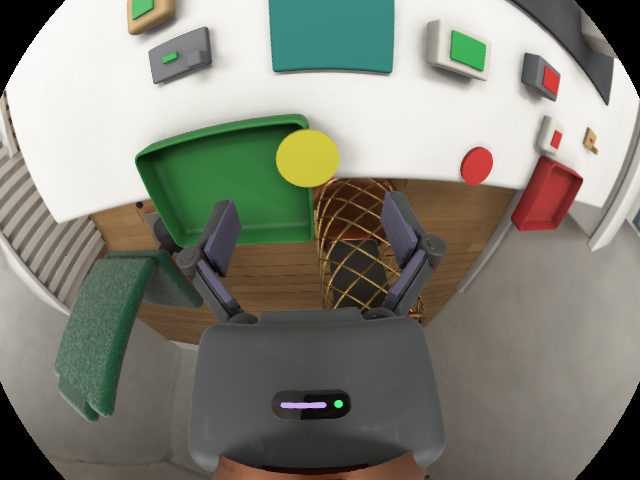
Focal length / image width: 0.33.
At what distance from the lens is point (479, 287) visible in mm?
1815

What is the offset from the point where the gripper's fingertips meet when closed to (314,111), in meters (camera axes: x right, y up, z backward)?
(0.002, 0.081, -0.011)

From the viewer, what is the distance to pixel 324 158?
144 millimetres

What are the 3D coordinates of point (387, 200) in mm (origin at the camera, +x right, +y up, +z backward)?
(41, 24, -123)

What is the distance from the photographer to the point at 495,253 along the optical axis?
62.19 inches

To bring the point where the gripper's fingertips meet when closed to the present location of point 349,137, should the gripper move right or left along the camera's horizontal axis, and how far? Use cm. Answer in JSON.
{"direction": "right", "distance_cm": 3.2}

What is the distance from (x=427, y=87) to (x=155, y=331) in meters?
5.047

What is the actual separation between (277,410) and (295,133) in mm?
145

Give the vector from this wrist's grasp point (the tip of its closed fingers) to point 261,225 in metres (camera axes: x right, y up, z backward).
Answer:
(-0.057, -0.005, -0.088)

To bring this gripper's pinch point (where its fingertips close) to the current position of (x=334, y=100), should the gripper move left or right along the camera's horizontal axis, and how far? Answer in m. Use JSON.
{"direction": "right", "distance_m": 0.018}

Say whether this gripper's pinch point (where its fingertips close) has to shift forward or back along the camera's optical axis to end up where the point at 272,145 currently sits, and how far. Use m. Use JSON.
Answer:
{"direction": "forward", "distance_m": 0.027}

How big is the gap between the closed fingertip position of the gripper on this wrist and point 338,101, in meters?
0.091

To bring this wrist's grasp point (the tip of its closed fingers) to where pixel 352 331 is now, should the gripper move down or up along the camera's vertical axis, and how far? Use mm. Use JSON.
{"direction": "down", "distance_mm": 46}

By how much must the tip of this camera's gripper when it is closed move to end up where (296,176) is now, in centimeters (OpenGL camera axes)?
(-1.1, 2.7, -1.9)

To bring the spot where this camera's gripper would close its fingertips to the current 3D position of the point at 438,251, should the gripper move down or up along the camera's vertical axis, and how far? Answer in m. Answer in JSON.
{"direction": "down", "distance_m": 0.026}

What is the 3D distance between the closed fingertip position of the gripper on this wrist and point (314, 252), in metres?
1.445

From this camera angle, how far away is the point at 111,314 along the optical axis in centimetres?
52.5

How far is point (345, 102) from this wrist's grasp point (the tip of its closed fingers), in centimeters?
9.2

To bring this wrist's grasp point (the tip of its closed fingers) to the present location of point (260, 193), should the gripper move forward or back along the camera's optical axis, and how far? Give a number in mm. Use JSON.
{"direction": "forward", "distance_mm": 61}

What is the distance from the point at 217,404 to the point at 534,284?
208.1 centimetres
